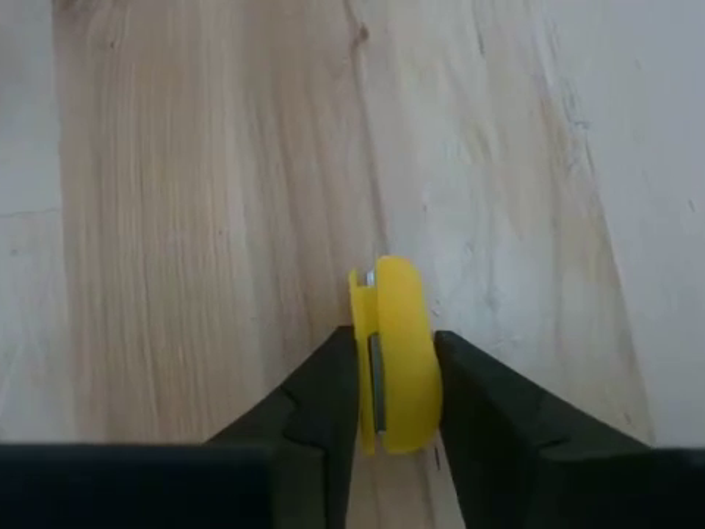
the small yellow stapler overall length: 0.040 metres.
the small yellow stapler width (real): 0.015 metres.
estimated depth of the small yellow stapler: 0.093 metres.
